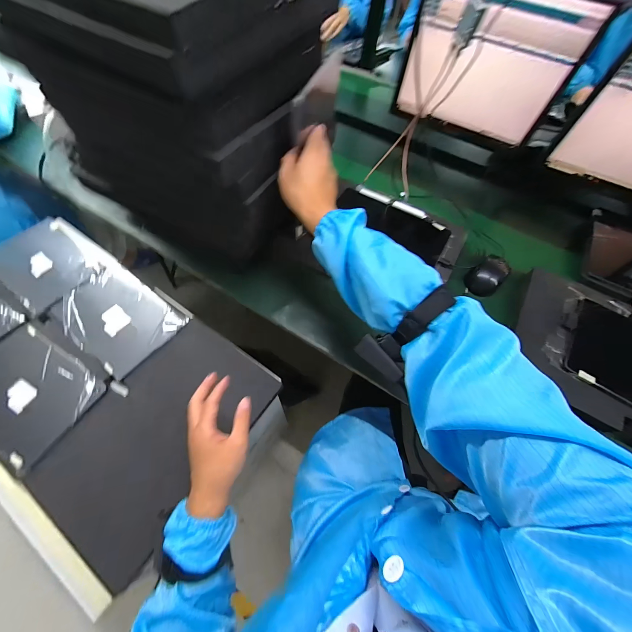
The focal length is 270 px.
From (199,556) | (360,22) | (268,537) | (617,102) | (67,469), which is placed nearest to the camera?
(199,556)

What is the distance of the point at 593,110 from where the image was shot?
0.559 metres

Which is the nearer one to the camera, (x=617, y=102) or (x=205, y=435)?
(x=205, y=435)

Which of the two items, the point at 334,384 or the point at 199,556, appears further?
the point at 334,384

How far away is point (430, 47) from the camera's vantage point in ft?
1.944

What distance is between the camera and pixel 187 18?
0.238 m

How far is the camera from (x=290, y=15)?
330mm

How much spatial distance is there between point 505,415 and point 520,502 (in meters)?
0.063

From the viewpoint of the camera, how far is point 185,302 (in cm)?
136.3

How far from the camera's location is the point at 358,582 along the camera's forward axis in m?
0.268

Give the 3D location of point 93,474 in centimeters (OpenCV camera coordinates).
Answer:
(-38.4, 27.3, 47.4)

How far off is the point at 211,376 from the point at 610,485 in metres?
0.434

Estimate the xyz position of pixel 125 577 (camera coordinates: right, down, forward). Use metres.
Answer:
(-0.285, 0.391, 0.410)

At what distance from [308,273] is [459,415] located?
373 mm

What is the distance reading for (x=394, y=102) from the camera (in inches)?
29.96

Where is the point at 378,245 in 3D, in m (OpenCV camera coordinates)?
(0.077, -0.088, 0.341)

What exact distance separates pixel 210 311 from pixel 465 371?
3.940ft

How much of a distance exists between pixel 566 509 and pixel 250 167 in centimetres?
48.0

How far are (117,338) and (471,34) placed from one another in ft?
2.587

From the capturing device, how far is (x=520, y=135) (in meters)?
0.667

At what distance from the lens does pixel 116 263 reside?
68.0 cm

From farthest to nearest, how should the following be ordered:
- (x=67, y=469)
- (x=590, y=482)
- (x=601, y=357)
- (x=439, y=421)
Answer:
(x=601, y=357), (x=67, y=469), (x=439, y=421), (x=590, y=482)

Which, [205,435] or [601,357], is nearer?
[205,435]
